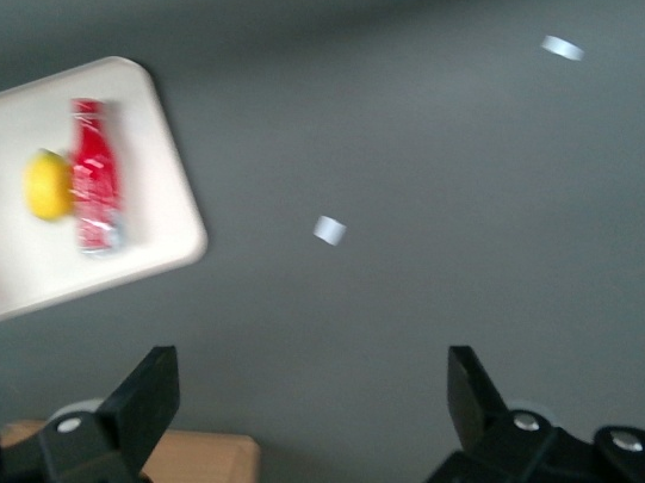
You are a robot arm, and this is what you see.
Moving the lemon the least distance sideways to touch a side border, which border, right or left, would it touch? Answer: Left
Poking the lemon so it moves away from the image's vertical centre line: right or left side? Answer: Right
